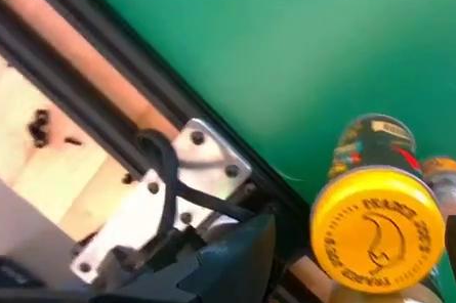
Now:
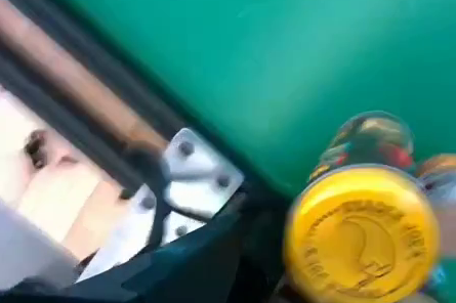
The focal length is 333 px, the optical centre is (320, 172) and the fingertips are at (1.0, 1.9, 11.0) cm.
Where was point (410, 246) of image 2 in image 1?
[417, 241]
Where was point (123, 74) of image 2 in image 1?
[136, 60]
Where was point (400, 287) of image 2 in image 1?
[405, 276]
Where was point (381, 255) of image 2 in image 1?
[391, 248]
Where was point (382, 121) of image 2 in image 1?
[388, 125]
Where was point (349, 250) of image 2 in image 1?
[364, 243]
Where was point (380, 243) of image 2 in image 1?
[391, 238]
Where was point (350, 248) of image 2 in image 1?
[365, 241]
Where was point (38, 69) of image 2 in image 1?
[45, 45]
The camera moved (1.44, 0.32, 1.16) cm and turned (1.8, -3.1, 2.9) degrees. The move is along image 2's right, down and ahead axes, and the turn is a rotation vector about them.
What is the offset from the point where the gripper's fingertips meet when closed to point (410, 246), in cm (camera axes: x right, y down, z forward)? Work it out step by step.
In image 1: (417, 241)
Lens distortion: small
With the camera's turn undone = (417, 241) rotated by (-1.8, 3.1, -2.9) degrees = (441, 248)
Shift in x = 441 - 410 = 31 px
Pixels from centre = 441 - 320 = 121 px
Depth = (focal length × move right - pixels from centre × move ahead) / shift = (333 × 1.44 - 121 × 1.16) / 31 = (479.52 - 140.36) / 31 = 339.16 / 31 = 10.9 cm
Right of the camera = (x - centre x) × depth / focal length = (410 - 320) × 10.9 / 333 = 2.9 cm
Down from the camera = (y - centre y) × depth / focal length = (246 - 172) × 10.9 / 333 = 2.4 cm
Offset = (right, down, depth) - fingertips = (2.9, 2.4, 10.9) - (1.0, 1.9, 11.0) = (1.9, 0.5, -0.1) cm
Is that point where the fingertips would close? yes
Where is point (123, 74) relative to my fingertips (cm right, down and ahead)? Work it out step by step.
In image 1: (136, 60)
Lens distortion: small
With the camera's turn undone = (136, 60) rotated by (-1.8, 3.1, -2.9) degrees = (156, 83)
Shift in x = 156 - 123 = 33 px
Pixels from centre = 156 - 320 = -164 px
Depth = (focal length × move right - pixels from centre × move ahead) / shift = (333 × 1.44 - (-164) × 1.16) / 33 = (479.52 - (-190.24)) / 33 = 669.76 / 33 = 20.3 cm
Right of the camera ≈ -12.2 cm
Down from the camera ≈ -6.1 cm
Offset = (right, down, depth) - fingertips = (-12.2, -6.1, 20.3) - (1.0, 1.9, 11.0) = (-13.2, -8.0, 9.3) cm
Is that point where the fingertips would close? no
